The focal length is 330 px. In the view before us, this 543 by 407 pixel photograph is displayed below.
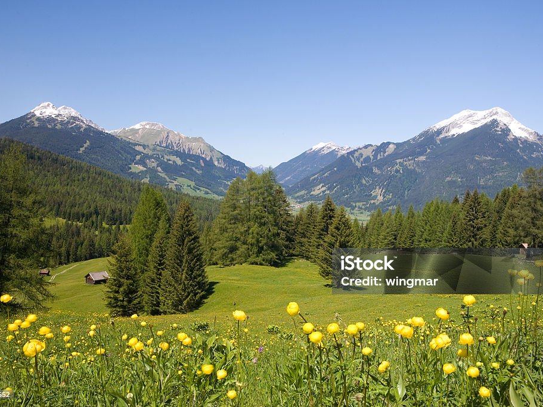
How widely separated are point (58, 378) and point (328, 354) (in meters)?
2.74

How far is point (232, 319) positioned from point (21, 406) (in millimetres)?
12357

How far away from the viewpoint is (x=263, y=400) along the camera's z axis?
2931mm

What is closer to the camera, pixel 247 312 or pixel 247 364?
pixel 247 364

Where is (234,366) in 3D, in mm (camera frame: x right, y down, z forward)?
(-418, 1847, 3752)

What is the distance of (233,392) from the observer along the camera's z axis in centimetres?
231

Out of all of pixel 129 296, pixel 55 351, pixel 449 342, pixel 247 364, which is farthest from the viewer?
pixel 129 296

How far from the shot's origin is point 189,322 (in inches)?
571

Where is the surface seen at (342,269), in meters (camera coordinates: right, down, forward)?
(7.23, 6.77, 33.85)

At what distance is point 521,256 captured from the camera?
129 ft

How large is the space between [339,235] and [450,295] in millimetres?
14588

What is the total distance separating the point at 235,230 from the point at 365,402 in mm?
50716

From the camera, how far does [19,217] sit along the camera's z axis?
21995 mm

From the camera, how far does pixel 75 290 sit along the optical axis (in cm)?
5824

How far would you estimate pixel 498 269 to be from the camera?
31.3m

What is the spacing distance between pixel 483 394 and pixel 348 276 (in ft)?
107

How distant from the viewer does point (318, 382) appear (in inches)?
95.4

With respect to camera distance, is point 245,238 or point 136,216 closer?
point 136,216

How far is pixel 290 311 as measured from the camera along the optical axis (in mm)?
2138

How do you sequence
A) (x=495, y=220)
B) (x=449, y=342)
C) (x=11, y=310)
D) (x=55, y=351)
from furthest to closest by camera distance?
1. (x=495, y=220)
2. (x=11, y=310)
3. (x=55, y=351)
4. (x=449, y=342)

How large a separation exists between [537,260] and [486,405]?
8.00 feet

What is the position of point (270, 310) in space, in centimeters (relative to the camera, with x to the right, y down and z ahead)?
(-5, 824, 2559)
